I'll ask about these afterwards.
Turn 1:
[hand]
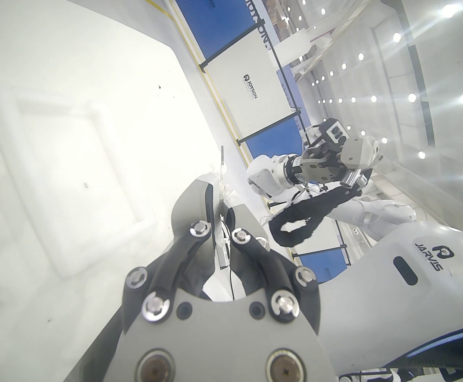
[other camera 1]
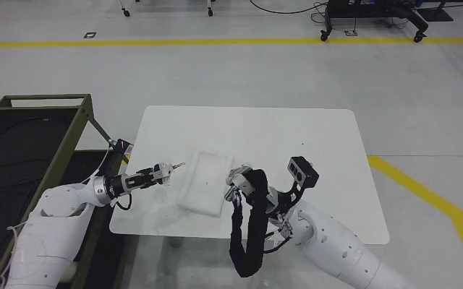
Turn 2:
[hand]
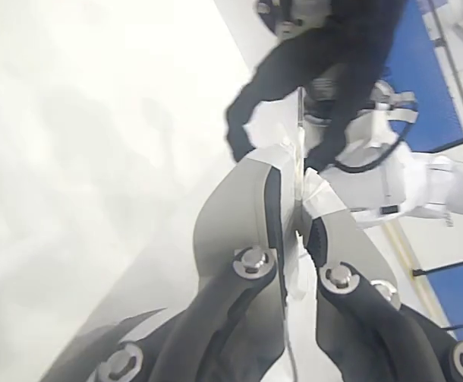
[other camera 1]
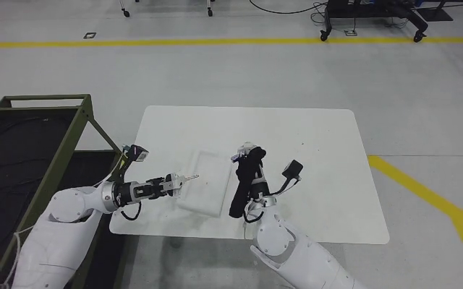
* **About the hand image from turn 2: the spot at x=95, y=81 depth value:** 17.8 inches
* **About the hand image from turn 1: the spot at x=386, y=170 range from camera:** 195.2 inches
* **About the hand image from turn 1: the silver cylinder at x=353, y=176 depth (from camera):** 10.3 inches
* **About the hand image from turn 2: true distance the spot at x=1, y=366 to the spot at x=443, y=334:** 12.7 inches
